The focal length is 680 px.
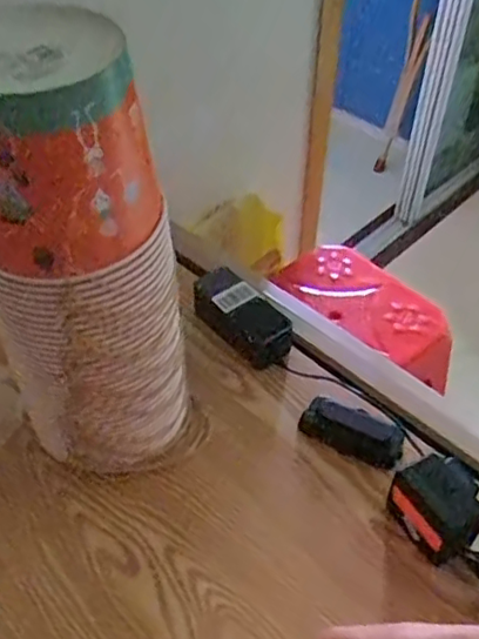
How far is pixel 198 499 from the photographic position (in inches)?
26.70

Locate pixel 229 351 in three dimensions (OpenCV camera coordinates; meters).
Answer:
(-0.012, 0.039, 0.793)

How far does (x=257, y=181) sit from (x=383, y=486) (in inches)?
46.82

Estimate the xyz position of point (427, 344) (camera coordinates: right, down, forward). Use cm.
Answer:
(29.8, 4.1, 107.7)

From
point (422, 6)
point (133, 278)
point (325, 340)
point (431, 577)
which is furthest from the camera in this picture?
point (422, 6)

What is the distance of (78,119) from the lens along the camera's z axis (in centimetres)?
44.3

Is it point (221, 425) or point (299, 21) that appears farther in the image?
point (299, 21)

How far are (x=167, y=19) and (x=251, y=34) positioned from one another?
0.678 feet

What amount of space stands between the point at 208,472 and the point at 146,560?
0.389 feet

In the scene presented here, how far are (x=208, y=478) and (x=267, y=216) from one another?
777 millimetres

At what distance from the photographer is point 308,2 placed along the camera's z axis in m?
1.314

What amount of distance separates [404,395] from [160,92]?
45.03 inches

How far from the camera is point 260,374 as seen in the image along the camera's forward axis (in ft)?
2.546

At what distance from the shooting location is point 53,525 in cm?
64.0

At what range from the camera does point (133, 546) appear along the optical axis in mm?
630

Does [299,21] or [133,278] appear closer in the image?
[133,278]

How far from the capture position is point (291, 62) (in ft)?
4.594

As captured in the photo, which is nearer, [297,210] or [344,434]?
[344,434]

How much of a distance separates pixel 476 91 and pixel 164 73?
97.4cm

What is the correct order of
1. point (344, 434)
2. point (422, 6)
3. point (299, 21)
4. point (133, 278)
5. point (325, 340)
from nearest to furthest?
point (133, 278)
point (344, 434)
point (325, 340)
point (299, 21)
point (422, 6)

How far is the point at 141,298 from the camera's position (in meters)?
0.551

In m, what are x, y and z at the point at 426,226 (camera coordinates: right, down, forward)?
(0.676, -0.333, 2.495)

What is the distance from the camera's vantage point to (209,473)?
2.303ft
